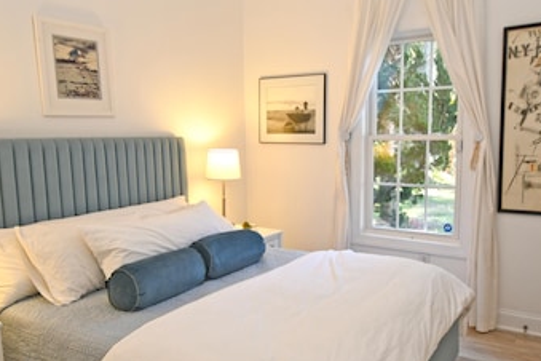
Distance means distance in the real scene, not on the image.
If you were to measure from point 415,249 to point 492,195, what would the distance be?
74cm

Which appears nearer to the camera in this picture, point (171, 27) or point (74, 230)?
point (74, 230)

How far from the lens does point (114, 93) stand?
3.23 metres

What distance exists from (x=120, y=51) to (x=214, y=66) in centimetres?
94

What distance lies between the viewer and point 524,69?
9.76 ft

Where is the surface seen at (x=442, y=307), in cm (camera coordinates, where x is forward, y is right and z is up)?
(221, 86, -63)

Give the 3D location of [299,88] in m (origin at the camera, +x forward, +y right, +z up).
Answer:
(3.99, 0.26, 0.80)

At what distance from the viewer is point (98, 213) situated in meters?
2.88

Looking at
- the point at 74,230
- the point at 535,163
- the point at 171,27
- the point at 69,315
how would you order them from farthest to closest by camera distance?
the point at 171,27, the point at 535,163, the point at 74,230, the point at 69,315

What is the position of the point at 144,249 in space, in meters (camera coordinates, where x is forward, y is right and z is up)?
(2.45, -0.66, -0.37)

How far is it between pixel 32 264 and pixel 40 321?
15.4 inches

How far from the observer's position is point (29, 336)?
2.07 meters

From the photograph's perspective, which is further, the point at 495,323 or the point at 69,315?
the point at 495,323

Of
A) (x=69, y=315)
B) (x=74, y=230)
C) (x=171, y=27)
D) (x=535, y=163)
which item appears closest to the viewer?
(x=69, y=315)

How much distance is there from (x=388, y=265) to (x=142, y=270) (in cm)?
129

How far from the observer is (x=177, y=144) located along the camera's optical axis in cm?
358

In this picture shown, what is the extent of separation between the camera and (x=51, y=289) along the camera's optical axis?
7.45ft

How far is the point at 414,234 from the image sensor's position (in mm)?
3625

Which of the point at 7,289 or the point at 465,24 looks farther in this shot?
the point at 465,24

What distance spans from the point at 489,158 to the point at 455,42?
86 centimetres

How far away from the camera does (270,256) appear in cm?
295

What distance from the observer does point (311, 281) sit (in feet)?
7.50

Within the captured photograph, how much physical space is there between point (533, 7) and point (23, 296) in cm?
348
